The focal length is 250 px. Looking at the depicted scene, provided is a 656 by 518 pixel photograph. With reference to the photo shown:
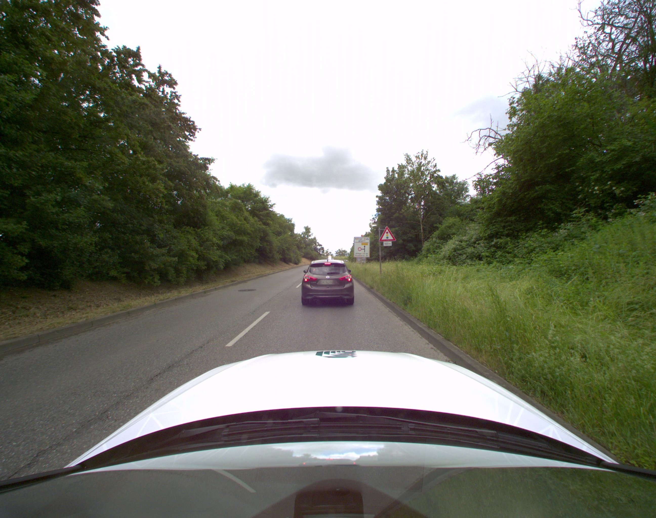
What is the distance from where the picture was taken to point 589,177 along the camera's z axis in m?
10.6

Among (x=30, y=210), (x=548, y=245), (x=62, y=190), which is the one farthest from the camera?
(x=548, y=245)

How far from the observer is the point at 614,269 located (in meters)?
4.64

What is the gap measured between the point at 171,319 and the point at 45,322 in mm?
2511

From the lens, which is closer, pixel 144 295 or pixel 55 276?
pixel 55 276

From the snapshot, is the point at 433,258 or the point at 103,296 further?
the point at 433,258

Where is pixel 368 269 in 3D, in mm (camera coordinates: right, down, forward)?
(2339, 778, 15891)

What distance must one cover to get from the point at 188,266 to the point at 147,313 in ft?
17.6

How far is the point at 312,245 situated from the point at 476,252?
63.2m

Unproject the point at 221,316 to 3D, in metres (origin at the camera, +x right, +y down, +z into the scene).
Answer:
(-3.03, 1.56, 6.66)

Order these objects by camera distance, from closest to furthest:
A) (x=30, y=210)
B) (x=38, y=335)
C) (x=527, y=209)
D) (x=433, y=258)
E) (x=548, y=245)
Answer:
1. (x=38, y=335)
2. (x=30, y=210)
3. (x=548, y=245)
4. (x=527, y=209)
5. (x=433, y=258)

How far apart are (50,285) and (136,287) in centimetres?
265

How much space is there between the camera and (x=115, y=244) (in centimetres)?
943

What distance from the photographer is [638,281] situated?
4.02 meters

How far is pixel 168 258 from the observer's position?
34.2ft

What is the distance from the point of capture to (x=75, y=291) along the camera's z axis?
24.6ft

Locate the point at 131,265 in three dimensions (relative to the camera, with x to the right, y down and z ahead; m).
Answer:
(-8.05, 0.30, 9.85)

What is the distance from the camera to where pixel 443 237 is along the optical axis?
24.4 metres

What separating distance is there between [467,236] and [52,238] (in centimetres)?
1896

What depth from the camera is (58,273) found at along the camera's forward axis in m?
7.27

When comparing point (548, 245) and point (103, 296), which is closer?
point (103, 296)

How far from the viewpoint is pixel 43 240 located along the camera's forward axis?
228 inches

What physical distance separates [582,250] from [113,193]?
42.7ft
